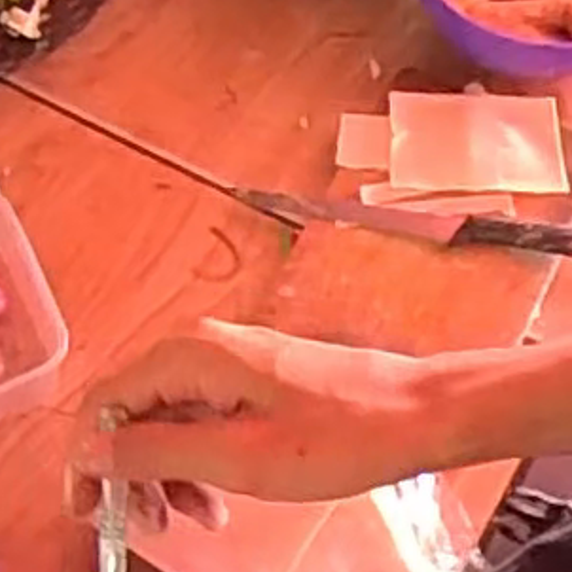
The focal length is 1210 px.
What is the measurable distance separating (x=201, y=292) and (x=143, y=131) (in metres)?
0.119

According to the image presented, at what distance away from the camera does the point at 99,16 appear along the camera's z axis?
76.8cm

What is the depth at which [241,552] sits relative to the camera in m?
0.558

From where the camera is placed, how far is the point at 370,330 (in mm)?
652

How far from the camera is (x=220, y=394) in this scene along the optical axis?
1.434 feet

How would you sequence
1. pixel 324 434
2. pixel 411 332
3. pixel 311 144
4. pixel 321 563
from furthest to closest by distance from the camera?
pixel 311 144 > pixel 411 332 > pixel 321 563 > pixel 324 434

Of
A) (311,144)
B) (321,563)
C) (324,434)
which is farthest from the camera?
(311,144)

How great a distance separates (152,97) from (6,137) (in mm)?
92

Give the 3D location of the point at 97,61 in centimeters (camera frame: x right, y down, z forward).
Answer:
(-11.8, -14.0, 75.4)

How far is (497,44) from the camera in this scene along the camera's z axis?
26.63 inches

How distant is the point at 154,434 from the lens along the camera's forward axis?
0.434 meters

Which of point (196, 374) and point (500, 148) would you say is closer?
point (196, 374)

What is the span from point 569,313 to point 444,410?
0.920 ft

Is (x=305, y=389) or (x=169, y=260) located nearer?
(x=305, y=389)

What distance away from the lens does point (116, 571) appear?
47.6 cm

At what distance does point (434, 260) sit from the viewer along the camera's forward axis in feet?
2.190

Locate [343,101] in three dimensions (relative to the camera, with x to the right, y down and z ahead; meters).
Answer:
(0.036, -0.114, 0.749)

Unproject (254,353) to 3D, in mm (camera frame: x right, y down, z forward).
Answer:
(-11, 24, 435)

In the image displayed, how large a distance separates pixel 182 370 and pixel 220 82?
0.347m

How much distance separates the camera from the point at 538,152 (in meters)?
0.702

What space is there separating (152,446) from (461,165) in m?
0.327

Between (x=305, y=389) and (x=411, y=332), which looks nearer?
(x=305, y=389)

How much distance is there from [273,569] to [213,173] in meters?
0.256
